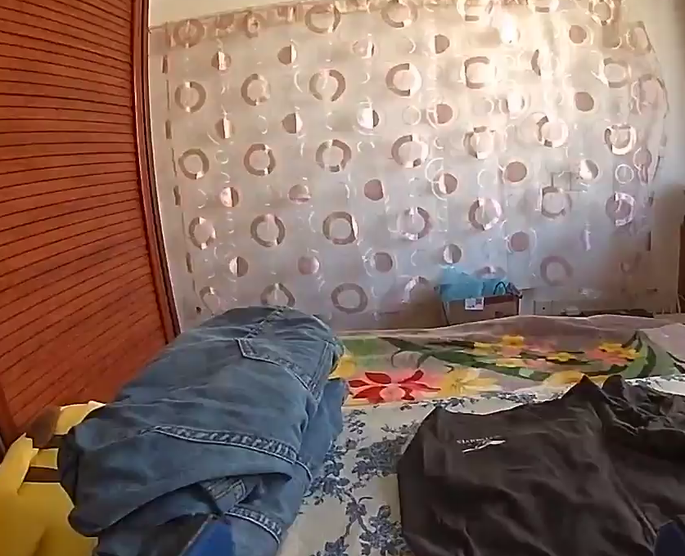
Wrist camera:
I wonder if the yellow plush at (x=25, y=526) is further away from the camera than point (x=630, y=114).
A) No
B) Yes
A)

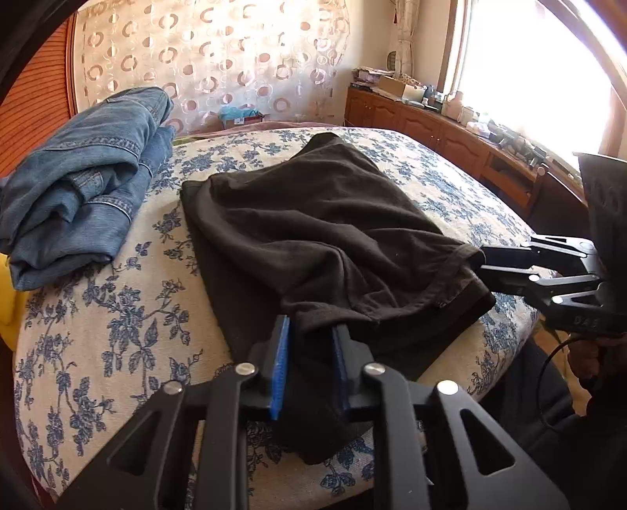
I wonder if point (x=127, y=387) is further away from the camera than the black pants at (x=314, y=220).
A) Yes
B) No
B)

